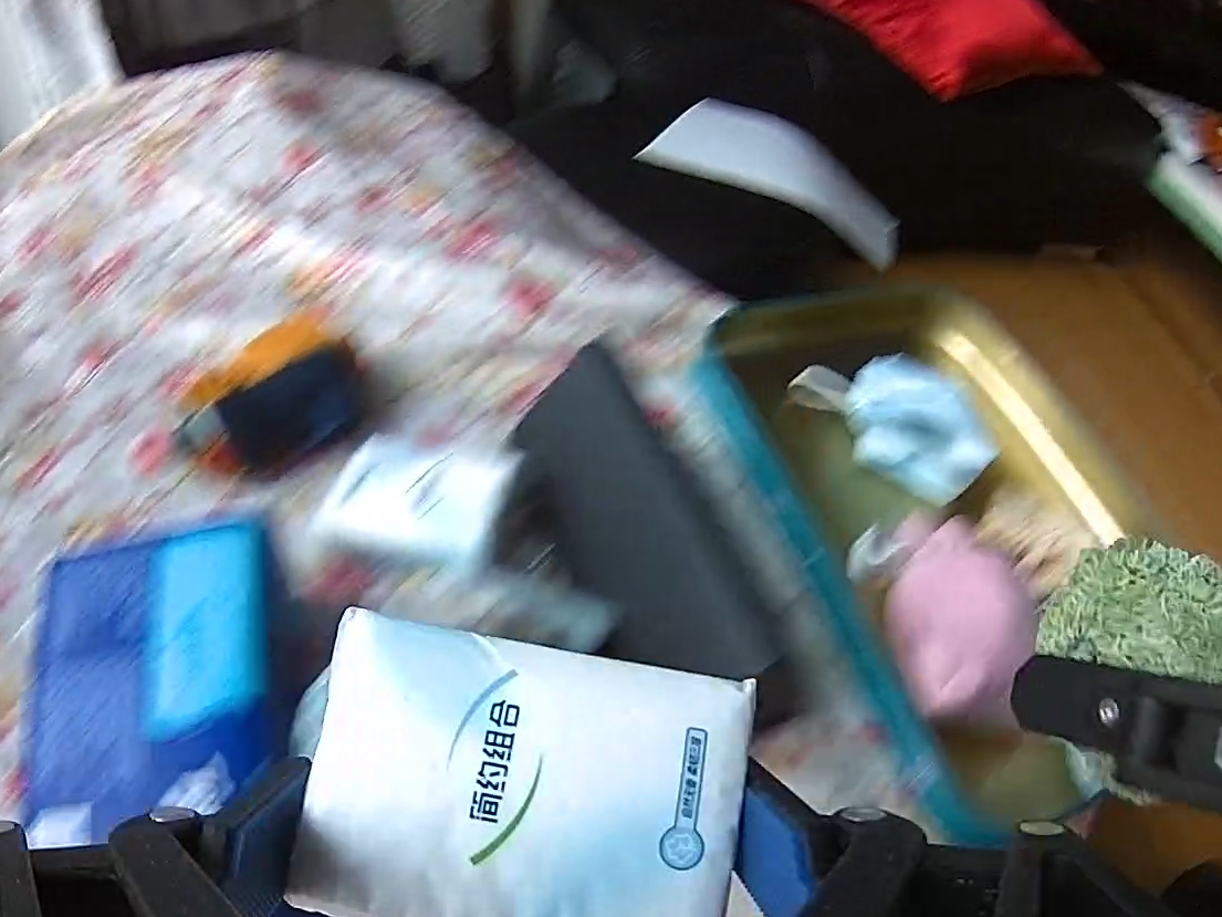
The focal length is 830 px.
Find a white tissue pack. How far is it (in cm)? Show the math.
Pixel: (493, 790)
Edges: (313, 756), (736, 836)
Apparent size = √((736 − 313)² + (836 − 756)²) = 430 px
Real size ≈ 6.1 cm
Distance from the camera = focal length × real size ÷ apparent size = 830 × 6.1 ÷ 430 = 11.8 cm
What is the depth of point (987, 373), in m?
0.41
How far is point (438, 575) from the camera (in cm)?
30.2
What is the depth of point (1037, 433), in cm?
38.7
